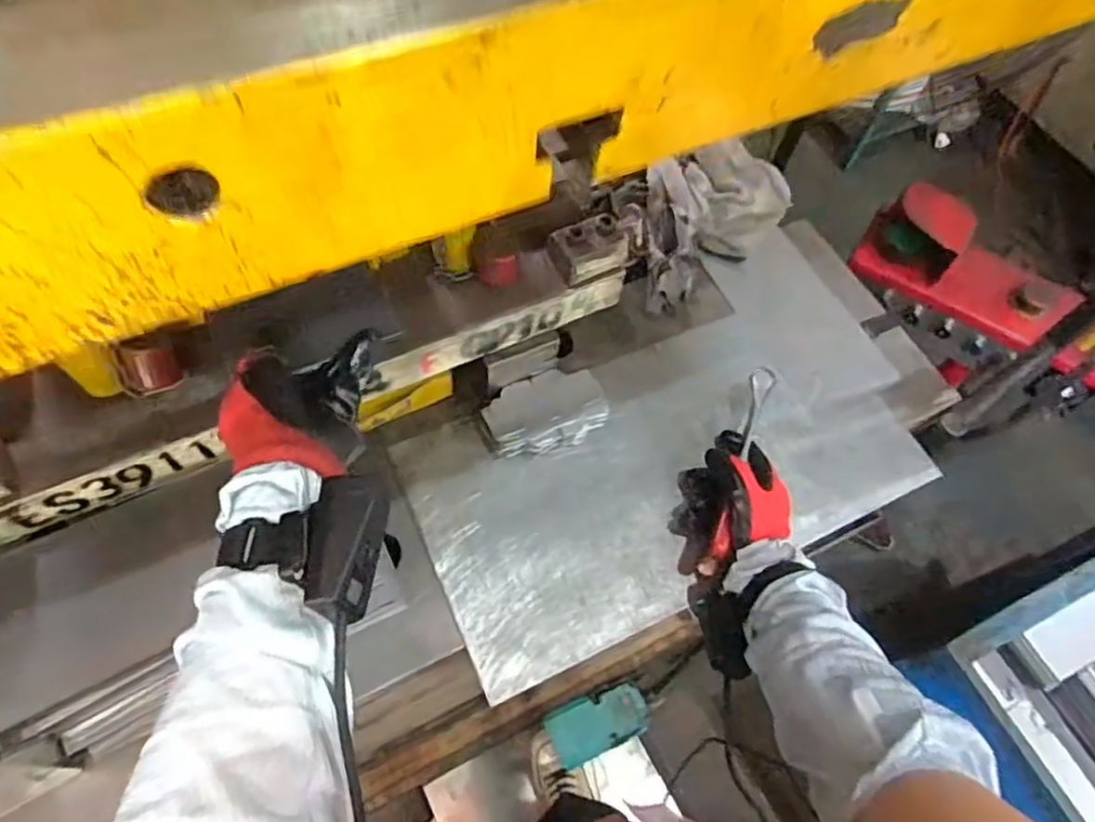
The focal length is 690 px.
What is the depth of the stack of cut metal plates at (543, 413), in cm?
68.2
